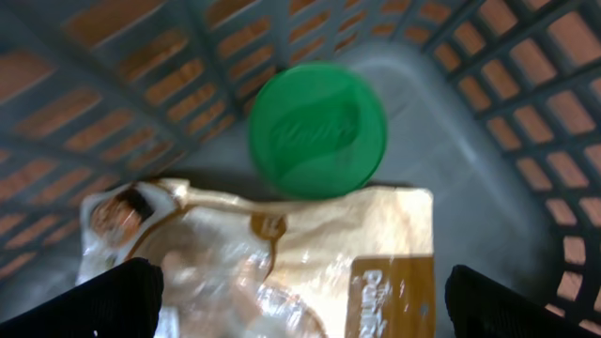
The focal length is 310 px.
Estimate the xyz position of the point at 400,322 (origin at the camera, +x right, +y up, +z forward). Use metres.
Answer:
(0.064, -0.098, 0.196)

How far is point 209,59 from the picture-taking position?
131 mm

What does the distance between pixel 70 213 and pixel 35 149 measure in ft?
0.24

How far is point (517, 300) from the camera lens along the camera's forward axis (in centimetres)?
6.9

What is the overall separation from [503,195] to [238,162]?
0.653 ft

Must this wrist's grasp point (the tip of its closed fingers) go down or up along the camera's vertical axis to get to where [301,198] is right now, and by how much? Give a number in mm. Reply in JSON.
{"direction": "up", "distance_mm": 20}

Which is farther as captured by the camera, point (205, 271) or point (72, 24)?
point (205, 271)

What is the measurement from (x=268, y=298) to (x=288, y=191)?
3.23 inches

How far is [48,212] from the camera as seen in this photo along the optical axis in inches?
6.02

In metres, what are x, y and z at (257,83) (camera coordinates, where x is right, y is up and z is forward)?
(-0.026, 0.051, 0.178)

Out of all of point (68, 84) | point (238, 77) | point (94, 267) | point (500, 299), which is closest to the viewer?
point (500, 299)

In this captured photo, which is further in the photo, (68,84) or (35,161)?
(35,161)

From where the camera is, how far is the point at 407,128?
0.23 metres

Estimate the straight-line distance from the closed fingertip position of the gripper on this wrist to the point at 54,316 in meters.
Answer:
0.06

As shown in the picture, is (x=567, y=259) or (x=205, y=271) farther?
(x=567, y=259)

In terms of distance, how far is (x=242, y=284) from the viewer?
7.37 inches

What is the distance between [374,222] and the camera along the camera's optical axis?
19.8 cm

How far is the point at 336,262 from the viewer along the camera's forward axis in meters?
0.19

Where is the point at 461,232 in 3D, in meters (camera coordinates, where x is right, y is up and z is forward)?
(0.119, -0.046, 0.226)

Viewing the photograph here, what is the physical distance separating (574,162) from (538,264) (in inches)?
3.36

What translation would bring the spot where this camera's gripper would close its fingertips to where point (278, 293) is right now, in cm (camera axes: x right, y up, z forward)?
(-1.4, -4.2, 9.1)

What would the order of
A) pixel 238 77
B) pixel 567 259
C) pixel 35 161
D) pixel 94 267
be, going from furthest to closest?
pixel 567 259, pixel 94 267, pixel 238 77, pixel 35 161

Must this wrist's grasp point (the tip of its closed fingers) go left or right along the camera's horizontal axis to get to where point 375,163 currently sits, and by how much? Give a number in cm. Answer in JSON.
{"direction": "right", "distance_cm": 3.6}

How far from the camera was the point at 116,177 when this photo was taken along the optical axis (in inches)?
6.63

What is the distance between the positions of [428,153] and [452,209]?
4.5cm

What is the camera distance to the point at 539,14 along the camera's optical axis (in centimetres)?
15.0

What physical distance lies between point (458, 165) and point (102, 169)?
9.19 inches
